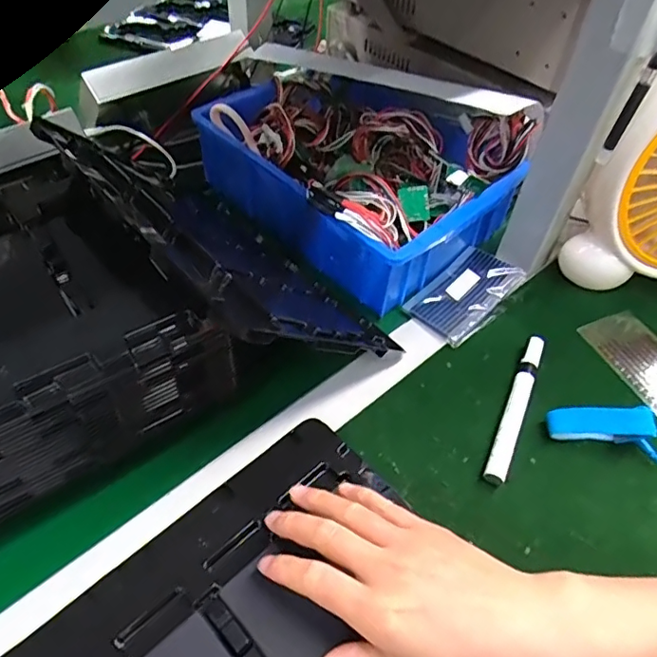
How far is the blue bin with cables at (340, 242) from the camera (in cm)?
55.0
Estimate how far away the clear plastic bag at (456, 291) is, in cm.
50.8
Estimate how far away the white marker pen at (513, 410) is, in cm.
43.5
